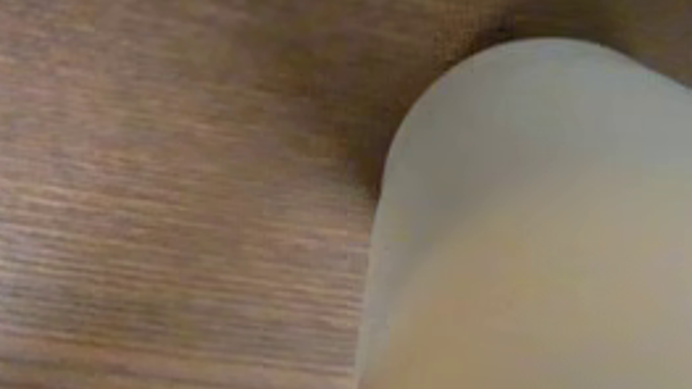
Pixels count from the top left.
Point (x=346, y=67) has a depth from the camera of 19.9 cm.
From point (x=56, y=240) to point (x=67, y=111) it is 3.3 cm.
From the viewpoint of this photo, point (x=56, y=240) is 21.0 cm away.
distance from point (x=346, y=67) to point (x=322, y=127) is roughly 1.5 cm
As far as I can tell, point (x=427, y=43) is 19.8 cm from the camera.
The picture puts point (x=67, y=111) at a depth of 20.2 cm.
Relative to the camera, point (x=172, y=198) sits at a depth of 20.8 cm.
